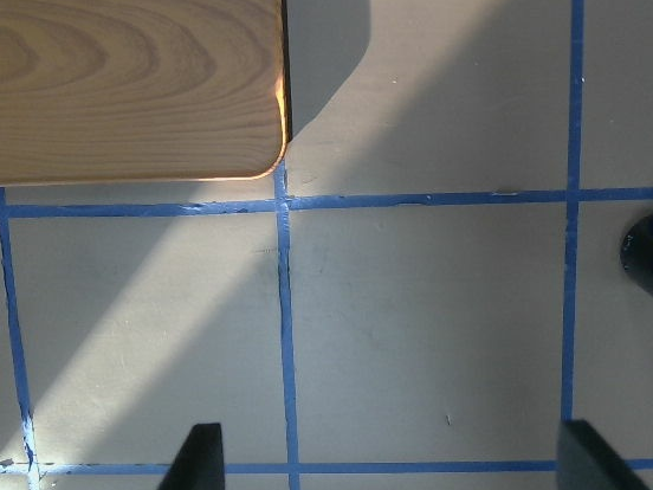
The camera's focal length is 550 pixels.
What's the z-distance of the spot at column 89, row 303 from the camera? Roughly is fine. Spell it out.

Forty-nine centimetres

What distance separates the spot at column 521, row 30 from the camera? Roughly is fine. Spell it out.

Forty-two centimetres

how far away is the spot at column 445, row 44 from the camera in this shot
Roughly is fine. Spell it out.

Forty-three centimetres

How far from the spot at column 521, row 30 is the spot at column 104, row 303? Roughly is fine. Spell it out.

Forty-two centimetres

What depth would a depth sensor at the camera report for the spot at column 544, row 57? Roughly is fine. Spell it out.

Forty-three centimetres

Tell me the distance from the viewpoint to the spot at column 440, row 91. Roughly is fine. Spell it out.

Forty-four centimetres

Compute the depth of the spot at column 589, row 6 in camera coordinates. Roughly is fine. Spell it out.

Forty-two centimetres

